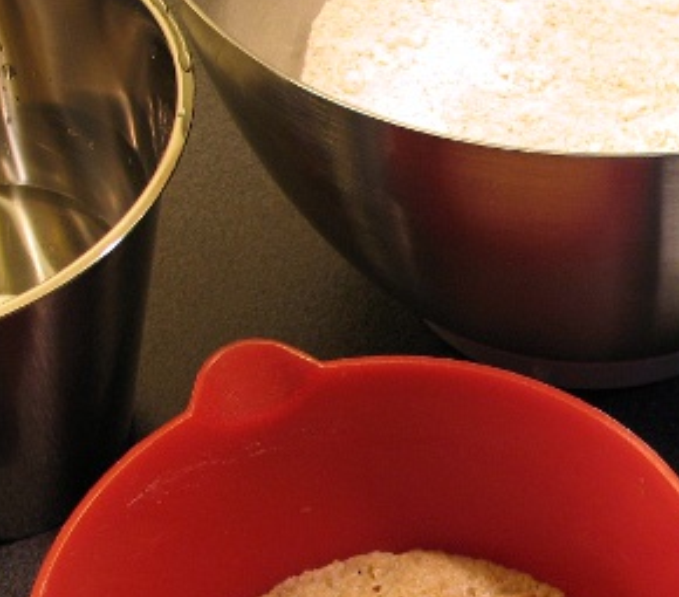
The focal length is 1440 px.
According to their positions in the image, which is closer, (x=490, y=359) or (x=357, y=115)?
(x=357, y=115)

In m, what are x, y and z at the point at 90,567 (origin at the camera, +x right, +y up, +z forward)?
(-0.10, -0.11, 0.57)

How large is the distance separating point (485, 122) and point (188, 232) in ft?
0.73

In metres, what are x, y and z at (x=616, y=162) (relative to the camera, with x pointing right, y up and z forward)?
(0.10, 0.05, 0.54)

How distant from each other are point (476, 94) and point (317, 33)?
0.41ft

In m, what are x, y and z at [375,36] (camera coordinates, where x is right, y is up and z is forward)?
(0.02, 0.14, 0.80)

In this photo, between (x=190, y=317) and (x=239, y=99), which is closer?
(x=239, y=99)

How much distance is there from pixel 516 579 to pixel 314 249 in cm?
27

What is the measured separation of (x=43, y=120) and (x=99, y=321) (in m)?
0.21

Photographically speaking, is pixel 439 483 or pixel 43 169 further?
pixel 43 169

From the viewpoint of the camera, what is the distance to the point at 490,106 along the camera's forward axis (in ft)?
2.40

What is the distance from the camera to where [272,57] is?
32.3 inches

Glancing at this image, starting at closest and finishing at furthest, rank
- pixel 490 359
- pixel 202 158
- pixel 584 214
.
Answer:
pixel 584 214
pixel 490 359
pixel 202 158

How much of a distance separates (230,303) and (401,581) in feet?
0.78

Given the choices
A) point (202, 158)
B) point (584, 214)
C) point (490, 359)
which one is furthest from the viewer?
point (202, 158)

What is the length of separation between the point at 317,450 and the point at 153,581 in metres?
0.09

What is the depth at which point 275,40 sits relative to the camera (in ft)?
2.72

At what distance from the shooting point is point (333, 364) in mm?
616

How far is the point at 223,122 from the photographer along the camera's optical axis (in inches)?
36.7

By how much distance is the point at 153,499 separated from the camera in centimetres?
60

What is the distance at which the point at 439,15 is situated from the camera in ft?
2.63

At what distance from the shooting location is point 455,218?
59 centimetres

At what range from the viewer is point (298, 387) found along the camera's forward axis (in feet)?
2.02
